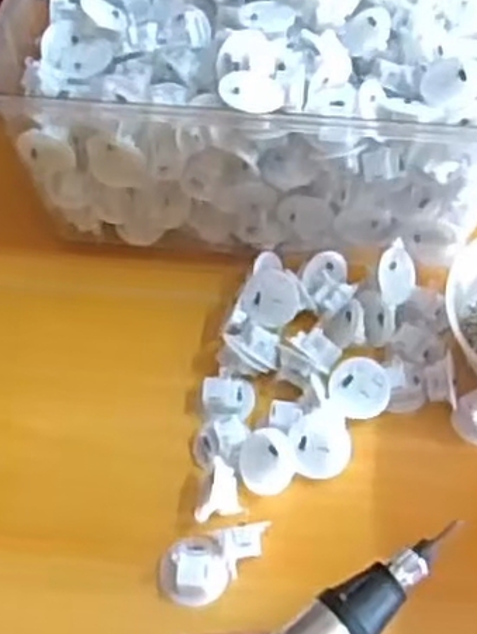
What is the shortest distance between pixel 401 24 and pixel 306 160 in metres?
0.108

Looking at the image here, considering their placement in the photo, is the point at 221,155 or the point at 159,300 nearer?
the point at 221,155

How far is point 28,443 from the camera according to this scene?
53.5 cm

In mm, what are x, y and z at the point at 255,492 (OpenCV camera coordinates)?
(9, 91, 501)

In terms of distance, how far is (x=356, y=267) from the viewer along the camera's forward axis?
0.586 meters

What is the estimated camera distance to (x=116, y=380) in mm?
556

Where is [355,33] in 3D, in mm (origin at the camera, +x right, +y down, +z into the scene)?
(68, -164, 537)

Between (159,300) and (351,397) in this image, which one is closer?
(351,397)

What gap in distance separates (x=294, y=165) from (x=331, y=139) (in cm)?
3.8

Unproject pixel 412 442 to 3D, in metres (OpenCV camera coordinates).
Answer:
(0.095, 0.067, 0.522)

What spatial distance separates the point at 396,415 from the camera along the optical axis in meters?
0.528

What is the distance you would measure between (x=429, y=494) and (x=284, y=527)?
0.079 meters

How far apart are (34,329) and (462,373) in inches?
9.96

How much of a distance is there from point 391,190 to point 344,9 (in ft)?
0.379

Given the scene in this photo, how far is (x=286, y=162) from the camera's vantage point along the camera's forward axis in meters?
0.521

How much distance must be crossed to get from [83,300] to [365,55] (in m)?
0.225

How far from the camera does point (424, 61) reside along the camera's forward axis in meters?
0.537

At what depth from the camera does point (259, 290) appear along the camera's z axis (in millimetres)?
547

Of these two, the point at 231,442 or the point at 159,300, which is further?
the point at 159,300

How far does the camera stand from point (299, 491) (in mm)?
510

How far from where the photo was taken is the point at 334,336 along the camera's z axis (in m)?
0.539
